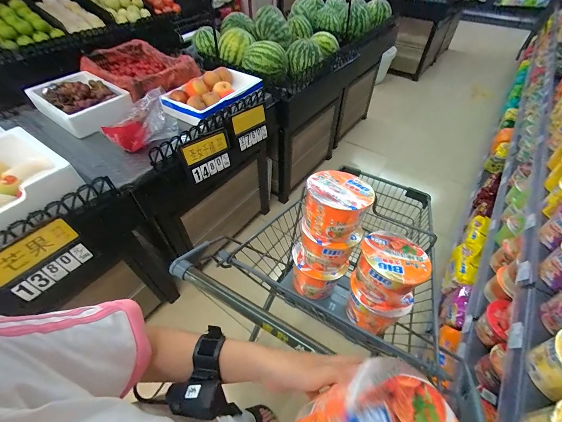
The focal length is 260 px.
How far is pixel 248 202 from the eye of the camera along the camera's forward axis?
1.454 meters

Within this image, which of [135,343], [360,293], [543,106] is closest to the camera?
[135,343]

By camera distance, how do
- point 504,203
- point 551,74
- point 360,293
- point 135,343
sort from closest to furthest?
point 135,343, point 360,293, point 504,203, point 551,74

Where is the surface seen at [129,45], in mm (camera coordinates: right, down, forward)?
(-730, -801, 1240)

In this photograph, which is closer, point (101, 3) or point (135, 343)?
point (135, 343)

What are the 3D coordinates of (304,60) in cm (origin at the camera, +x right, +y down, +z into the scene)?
(11.8, -76.5, 130.3)

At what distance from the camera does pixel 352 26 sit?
67.61 inches

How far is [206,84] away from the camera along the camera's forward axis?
1.101 m

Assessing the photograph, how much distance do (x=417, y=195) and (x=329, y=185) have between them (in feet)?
1.969

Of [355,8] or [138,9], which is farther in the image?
[138,9]

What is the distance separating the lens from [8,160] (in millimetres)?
750

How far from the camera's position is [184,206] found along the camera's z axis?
3.391 ft

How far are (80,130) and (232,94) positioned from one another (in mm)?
591

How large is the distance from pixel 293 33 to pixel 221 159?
1015 millimetres

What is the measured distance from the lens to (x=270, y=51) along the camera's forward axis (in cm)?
119.4

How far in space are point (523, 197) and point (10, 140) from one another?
73.70 inches

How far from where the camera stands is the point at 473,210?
1.535 meters

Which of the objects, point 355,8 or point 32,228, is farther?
point 355,8

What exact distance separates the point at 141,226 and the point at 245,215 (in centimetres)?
64.1

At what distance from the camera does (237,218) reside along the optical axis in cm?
147.8

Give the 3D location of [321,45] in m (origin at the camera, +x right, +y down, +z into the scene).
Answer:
(0.205, -0.845, 1.314)

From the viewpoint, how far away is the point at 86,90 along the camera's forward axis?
98.9cm

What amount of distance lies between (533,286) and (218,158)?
108.4 centimetres
